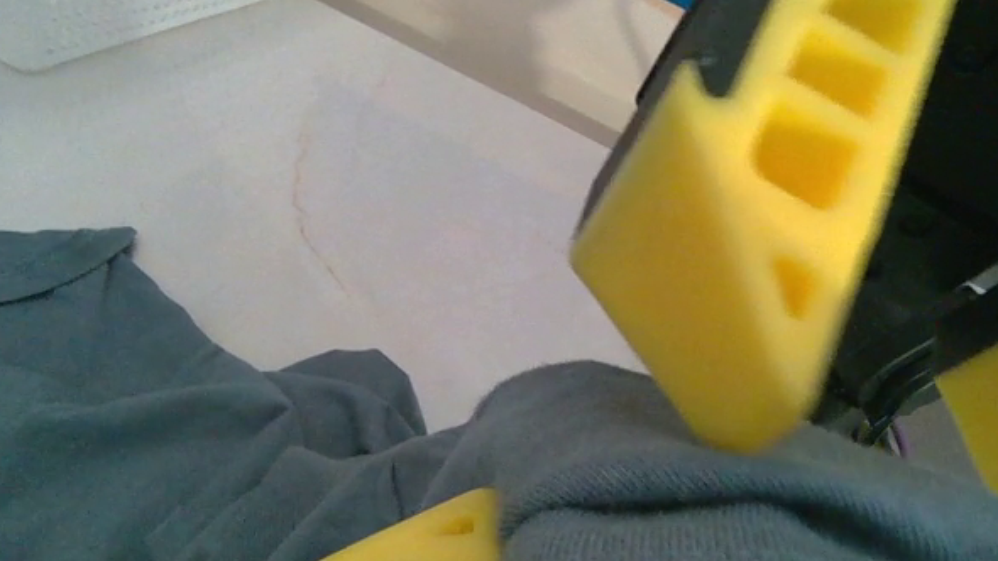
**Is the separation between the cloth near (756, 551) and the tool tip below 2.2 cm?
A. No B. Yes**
A

